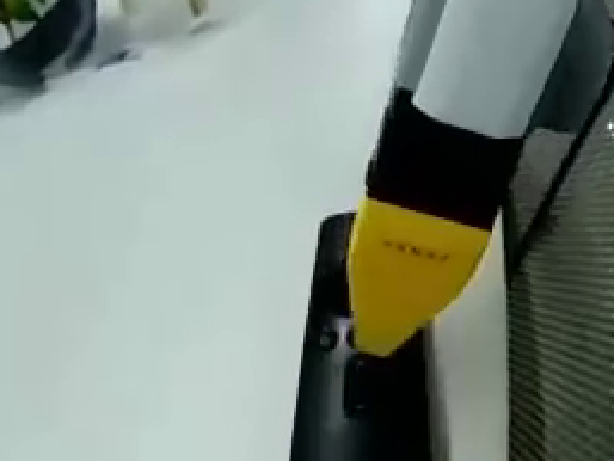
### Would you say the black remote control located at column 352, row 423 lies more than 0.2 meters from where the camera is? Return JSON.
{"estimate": false}

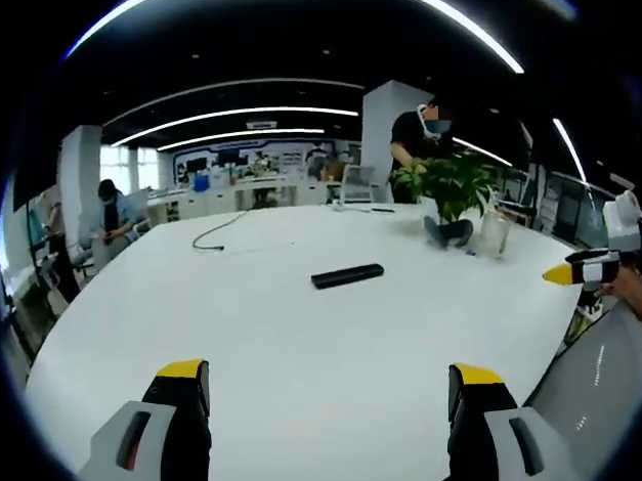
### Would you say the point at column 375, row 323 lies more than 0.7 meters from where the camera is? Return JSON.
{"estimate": false}

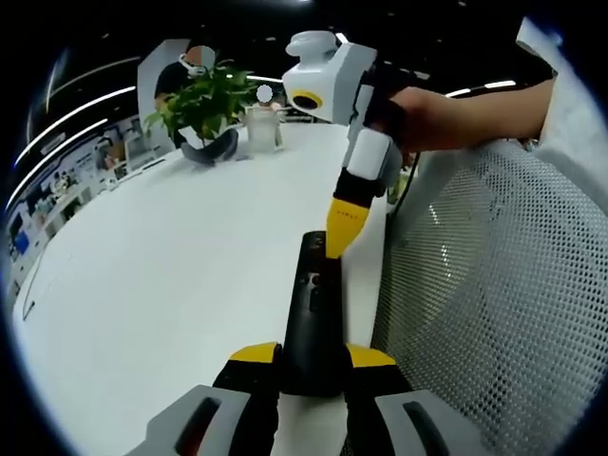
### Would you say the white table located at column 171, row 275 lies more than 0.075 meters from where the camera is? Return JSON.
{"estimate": true}

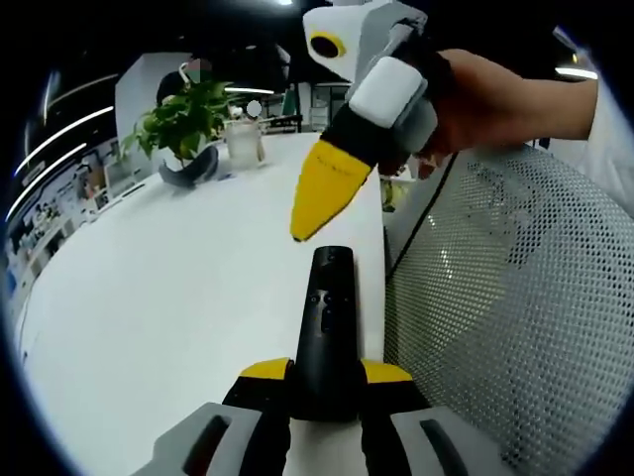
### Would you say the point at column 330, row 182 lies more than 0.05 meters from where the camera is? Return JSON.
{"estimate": true}

